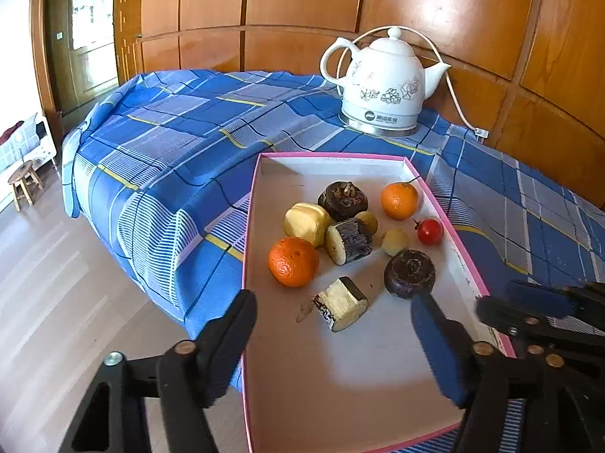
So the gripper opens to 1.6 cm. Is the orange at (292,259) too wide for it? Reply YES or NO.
YES
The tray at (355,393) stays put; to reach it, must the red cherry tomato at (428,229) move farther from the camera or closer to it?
closer
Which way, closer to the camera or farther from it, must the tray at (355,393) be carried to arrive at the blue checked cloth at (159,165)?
farther
